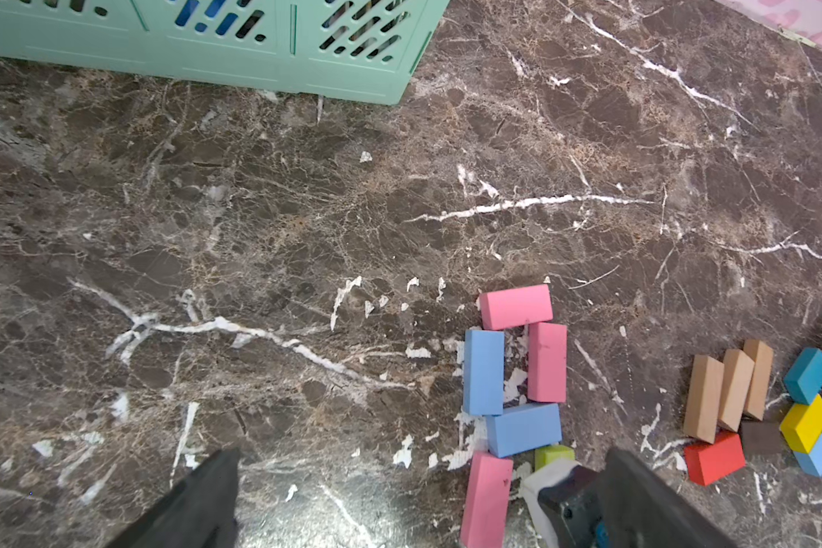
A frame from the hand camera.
How far off are the gripper fingertips from the light-blue block seen at column 525, row 429? Round it. Spell it out. Twenty-three centimetres.
Does the TCP fall short of the pink building block seen at column 548, row 336 after 40 centimetres along its heading? Write 1 for yes and 0 for no. 0
Left or right of the claw is the pink building block seen at column 548, row 336? Right.
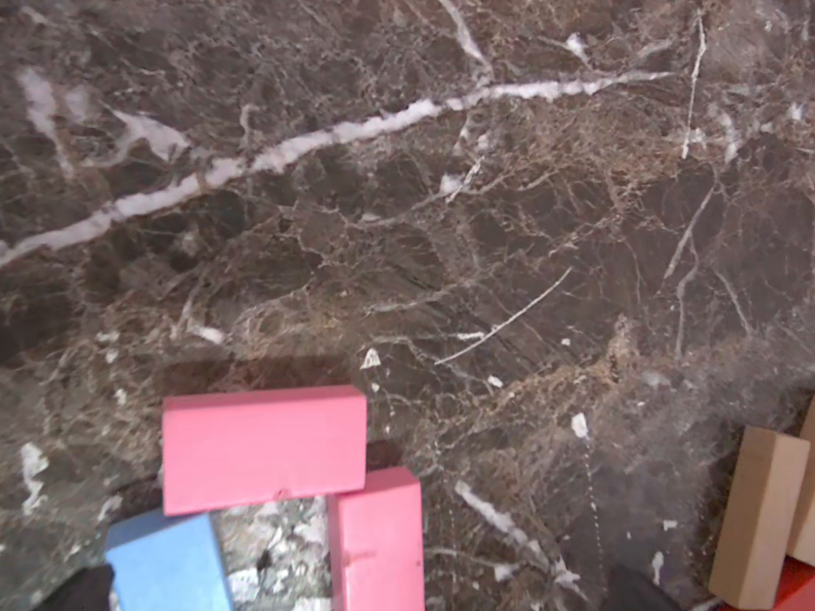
How far off are the gripper fingertips from the light-blue block seen at column 162, row 552? Round it. Spell it out. Seven centimetres.
Does the TCP fall short of the pink block seen at column 254, row 447 after 3 centimetres along its heading? Write 1 for yes and 0 for no. 1
Left or right of the claw is the pink block seen at column 254, row 447? Left.
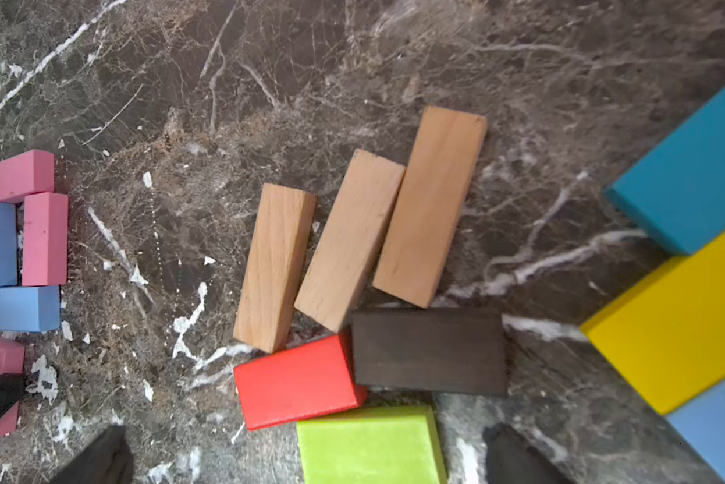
How far off are the gripper fingertips from the red block seen at column 292, row 385? Round it. Spell it out. Nine centimetres.
Does the TCP fall short of the lime-green block seen at column 369, row 451 after 2.6 centimetres along its heading? Write 1 for yes and 0 for no. 1
Left or right of the claw is the dark brown block seen at column 416, row 349? Right.
